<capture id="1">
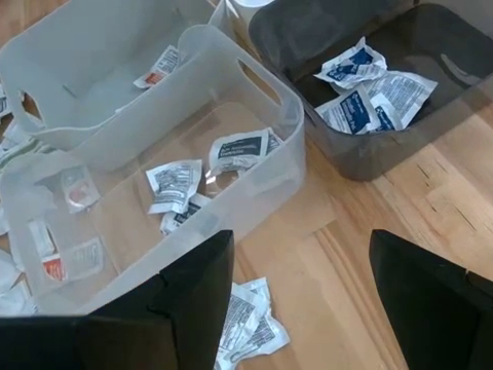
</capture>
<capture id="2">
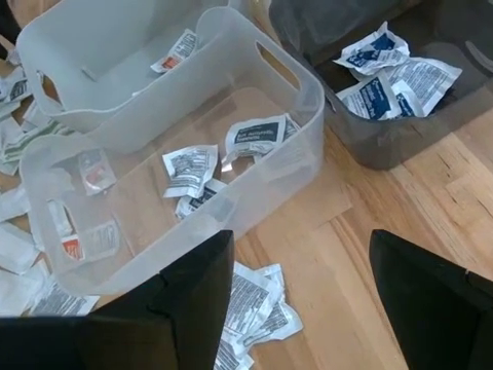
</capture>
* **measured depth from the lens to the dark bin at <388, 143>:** 21 centimetres
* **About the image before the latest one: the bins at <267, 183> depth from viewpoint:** 22 centimetres
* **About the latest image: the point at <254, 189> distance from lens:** 22 centimetres
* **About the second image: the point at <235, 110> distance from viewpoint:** 31 centimetres
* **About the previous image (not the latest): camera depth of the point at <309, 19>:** 27 centimetres
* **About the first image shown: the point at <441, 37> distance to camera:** 29 centimetres
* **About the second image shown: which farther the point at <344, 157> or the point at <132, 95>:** the point at <132, 95>
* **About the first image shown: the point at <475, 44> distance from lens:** 27 centimetres
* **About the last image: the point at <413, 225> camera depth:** 23 centimetres
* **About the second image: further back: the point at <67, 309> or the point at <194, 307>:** the point at <67, 309>
